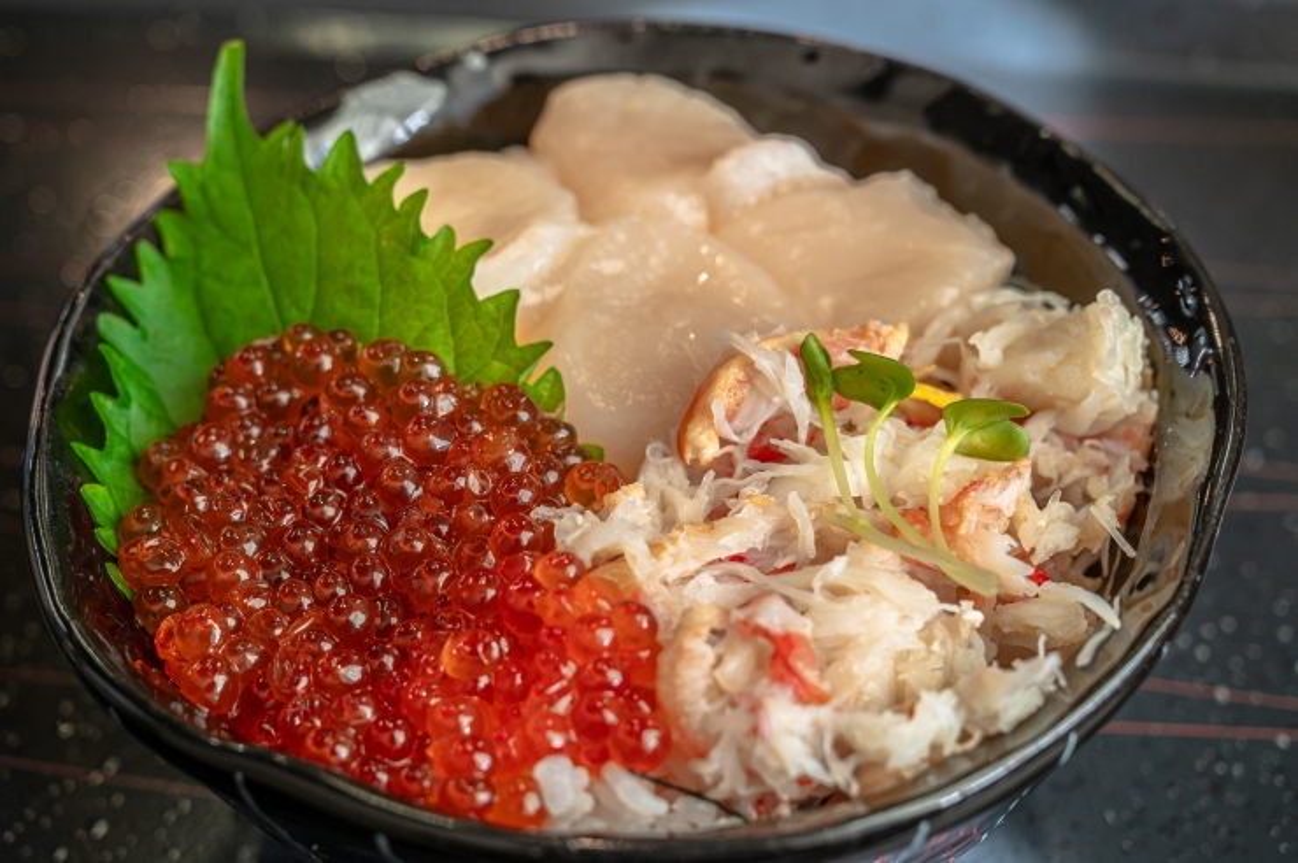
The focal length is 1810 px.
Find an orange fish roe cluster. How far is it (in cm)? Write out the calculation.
Location: (388, 577)
Opposite edges: (178, 430), (656, 767)
Size in pixels = √((656 − 178)² + (767 − 430)²) = 585 px
Actual size ≈ 6.6 cm
Depth = focal length × actual size ÷ size in pixels = 1810 × 6.6 ÷ 585 = 20.4 cm
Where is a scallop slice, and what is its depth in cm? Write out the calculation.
Location: (869, 249)
Opposite edges: (718, 232), (1012, 263)
Size in pixels = √((1012 − 718)² + (263 − 232)²) = 296 px
Actual size ≈ 4.1 cm
Depth = focal length × actual size ÷ size in pixels = 1810 × 4.1 ÷ 296 = 25.1 cm
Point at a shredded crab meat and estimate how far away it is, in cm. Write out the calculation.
Location: (844, 606)
Opposite edges: (597, 784), (1155, 400)
Size in pixels = √((1155 − 597)² + (784 − 400)²) = 677 px
Actual size ≈ 7.4 cm
Depth = focal length × actual size ÷ size in pixels = 1810 × 7.4 ÷ 677 = 19.8 cm
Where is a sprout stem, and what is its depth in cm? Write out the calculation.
Location: (920, 555)
Opposite edges: (823, 513), (995, 586)
Size in pixels = √((995 − 823)² + (586 − 513)²) = 187 px
Actual size ≈ 2.0 cm
Depth = focal length × actual size ÷ size in pixels = 1810 × 2.0 ÷ 187 = 19.4 cm
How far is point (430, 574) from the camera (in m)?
0.201
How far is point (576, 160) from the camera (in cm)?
27.2
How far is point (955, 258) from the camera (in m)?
0.244
